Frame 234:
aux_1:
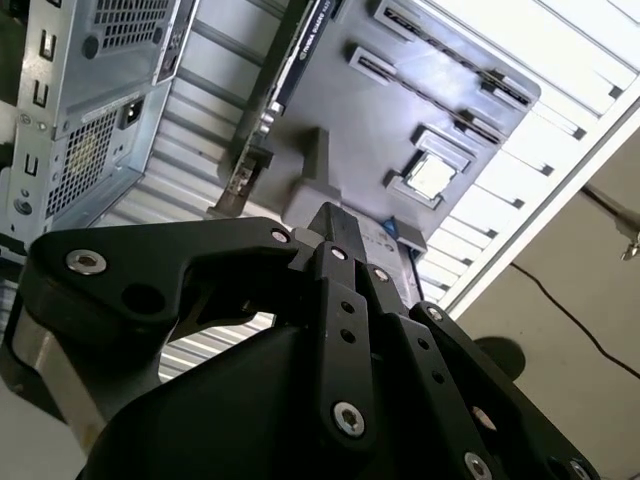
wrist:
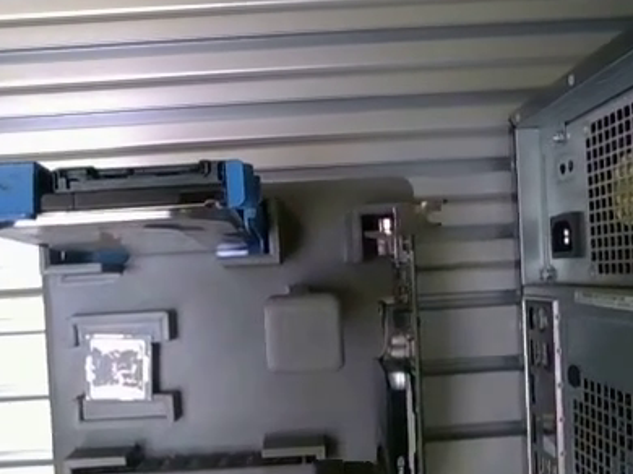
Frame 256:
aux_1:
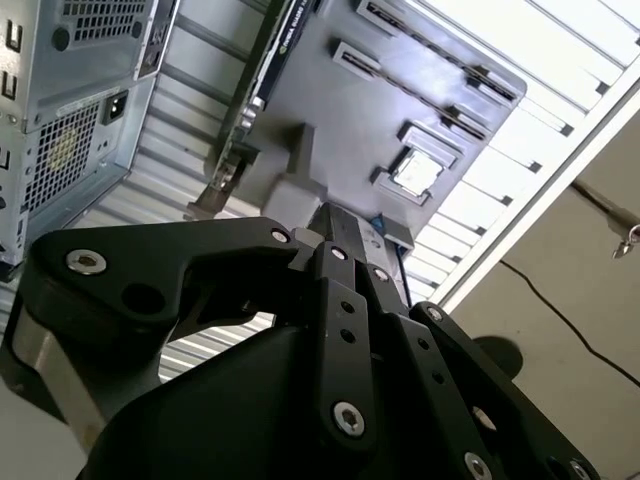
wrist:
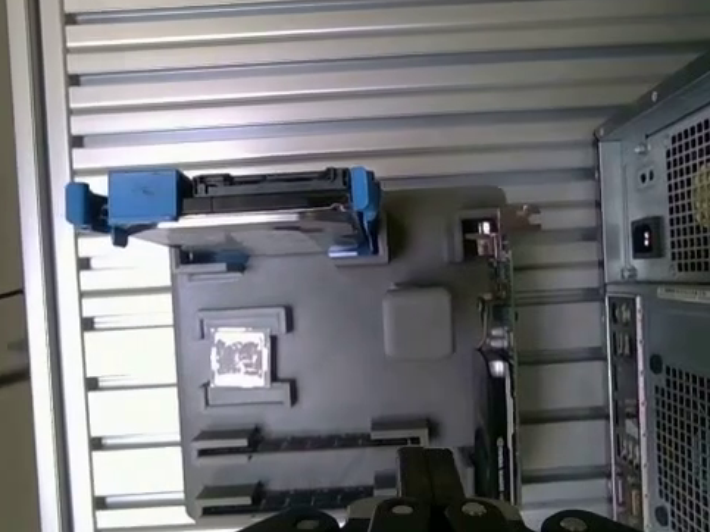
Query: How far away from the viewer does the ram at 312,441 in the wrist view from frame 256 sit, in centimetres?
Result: 36.5 cm
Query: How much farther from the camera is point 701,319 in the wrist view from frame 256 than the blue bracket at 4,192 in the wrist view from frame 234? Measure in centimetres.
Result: 3.8 cm
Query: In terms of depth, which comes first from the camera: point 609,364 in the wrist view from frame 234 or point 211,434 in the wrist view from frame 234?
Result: Point 609,364 in the wrist view from frame 234
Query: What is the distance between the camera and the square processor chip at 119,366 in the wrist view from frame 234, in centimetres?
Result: 35.3 cm
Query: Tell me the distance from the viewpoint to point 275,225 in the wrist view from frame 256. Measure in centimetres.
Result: 24.4 cm
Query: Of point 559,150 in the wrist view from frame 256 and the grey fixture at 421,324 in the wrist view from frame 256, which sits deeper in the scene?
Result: Point 559,150 in the wrist view from frame 256
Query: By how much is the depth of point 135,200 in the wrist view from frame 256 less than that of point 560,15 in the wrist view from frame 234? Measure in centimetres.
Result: 16.8 cm
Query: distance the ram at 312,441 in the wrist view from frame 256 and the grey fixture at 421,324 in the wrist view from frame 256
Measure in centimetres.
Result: 16.7 cm
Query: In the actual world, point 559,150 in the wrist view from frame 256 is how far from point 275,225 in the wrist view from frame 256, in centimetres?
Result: 21.9 cm
